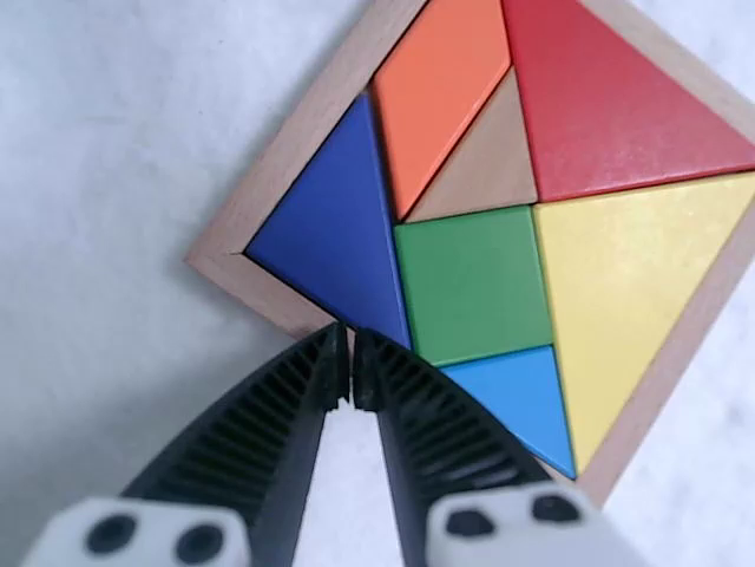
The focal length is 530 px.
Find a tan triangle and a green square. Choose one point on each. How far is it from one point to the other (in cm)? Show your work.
Tan triangle: at (484, 171), depth: about 12.9 cm
Green square: at (472, 285), depth: about 12.9 cm
Gap in the image plane: about 2.8 cm
Depth gap = 12.9 - 12.9 = 0.0 cm
Total distance = sqrt(gap in the image plane^2 + depth gap^2) = sqrt(2.8^2 + 0.0^2) = 2.8 cm
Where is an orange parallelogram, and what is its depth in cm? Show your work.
Position in the image: (437, 96)
Opposite edges: (384, 63), (471, 123)
Size in pixels = sqrt((471 - 384)^2 + (123 - 63)^2) = 106 px
Physical size: about 2.5 cm
Distance from the camera = focal length * physical size / size in pixels = 530 * 2.5 / 106 = 12.5 cm
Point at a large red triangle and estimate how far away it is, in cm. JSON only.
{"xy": [614, 106], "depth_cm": 13.4}
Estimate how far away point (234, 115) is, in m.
0.128
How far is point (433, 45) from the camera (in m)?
0.129
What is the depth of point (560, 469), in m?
0.129
